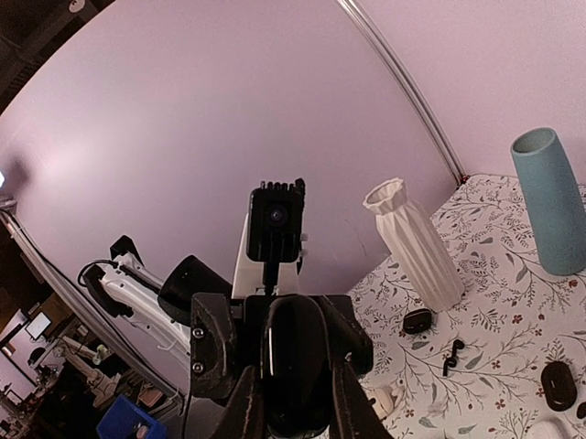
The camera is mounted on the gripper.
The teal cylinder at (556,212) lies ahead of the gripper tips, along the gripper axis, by 21.9 centimeters.
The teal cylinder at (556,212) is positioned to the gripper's right.
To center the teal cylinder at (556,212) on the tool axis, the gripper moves 34.3 centimeters to the right and 3.9 centimeters down.
